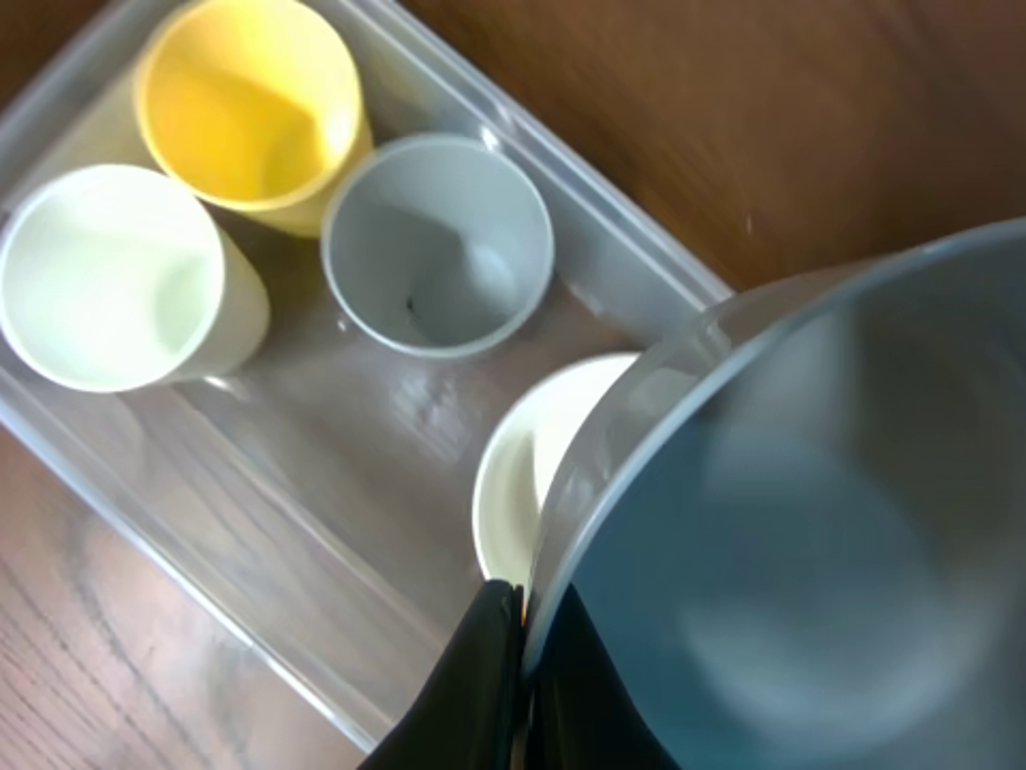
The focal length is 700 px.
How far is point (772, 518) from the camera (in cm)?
13.6
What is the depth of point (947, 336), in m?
0.12
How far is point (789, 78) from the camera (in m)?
0.33
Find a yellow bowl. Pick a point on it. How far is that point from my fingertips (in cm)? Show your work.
Where the fingertips would meet: pixel (518, 637), depth ≈ 9.5 cm
Yellow bowl: pixel (253, 125), depth ≈ 28.8 cm
Ahead = object depth − fingertip depth = 28.8 − 9.5 = 19.3 cm
Right of the fingertips ≈ -11.1 cm
Down from the fingertips ≈ -14.2 cm
Total distance = √(ahead² + right² + down²) = √(19.3² + (-11.1)² + (-14.2)²) = 26.4 cm
